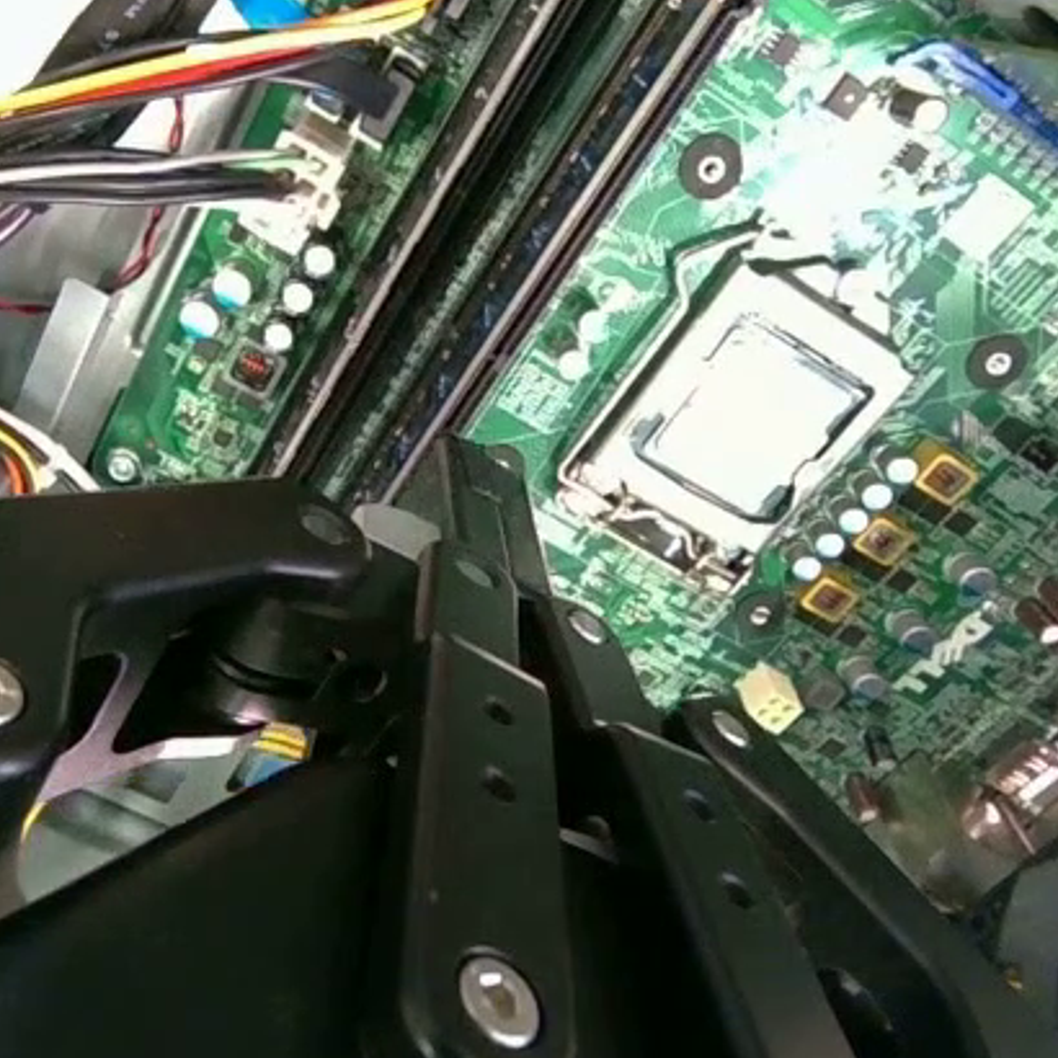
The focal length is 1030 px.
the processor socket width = 7 centimetres
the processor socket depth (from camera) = 21 centimetres
